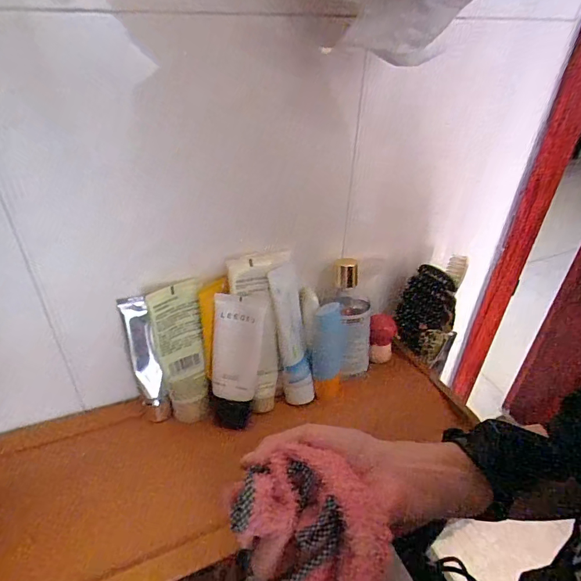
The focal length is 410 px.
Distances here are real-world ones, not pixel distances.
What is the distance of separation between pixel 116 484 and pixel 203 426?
0.307 feet

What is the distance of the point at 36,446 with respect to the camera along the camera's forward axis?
0.403m

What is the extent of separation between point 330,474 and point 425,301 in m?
0.298

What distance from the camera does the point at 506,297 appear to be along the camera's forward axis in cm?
69.2

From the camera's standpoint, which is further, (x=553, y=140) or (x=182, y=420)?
(x=553, y=140)

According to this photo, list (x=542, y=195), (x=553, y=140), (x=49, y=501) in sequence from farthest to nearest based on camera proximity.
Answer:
(x=542, y=195) > (x=553, y=140) > (x=49, y=501)

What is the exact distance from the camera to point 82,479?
387mm

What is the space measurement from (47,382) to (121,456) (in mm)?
102

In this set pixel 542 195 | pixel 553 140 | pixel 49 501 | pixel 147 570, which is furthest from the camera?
pixel 542 195

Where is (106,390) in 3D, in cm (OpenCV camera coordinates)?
(-19.2, 10.5, 43.1)

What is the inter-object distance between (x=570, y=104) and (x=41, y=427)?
27.09 inches

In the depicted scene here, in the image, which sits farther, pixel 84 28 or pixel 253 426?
pixel 253 426

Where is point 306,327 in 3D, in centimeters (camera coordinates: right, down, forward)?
(1.7, 4.1, 45.1)

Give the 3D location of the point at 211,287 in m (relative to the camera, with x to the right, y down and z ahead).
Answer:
(-0.077, -0.003, 0.404)

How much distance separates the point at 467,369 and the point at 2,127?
742 millimetres

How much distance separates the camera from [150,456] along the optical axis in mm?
408

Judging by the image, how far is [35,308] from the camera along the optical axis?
0.358 m

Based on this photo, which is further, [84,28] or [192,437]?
[192,437]

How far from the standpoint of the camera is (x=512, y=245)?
640mm

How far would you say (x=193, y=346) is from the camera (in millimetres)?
415

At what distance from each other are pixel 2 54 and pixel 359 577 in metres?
0.387

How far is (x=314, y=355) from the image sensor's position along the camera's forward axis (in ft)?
1.509

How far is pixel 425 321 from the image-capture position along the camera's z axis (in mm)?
517
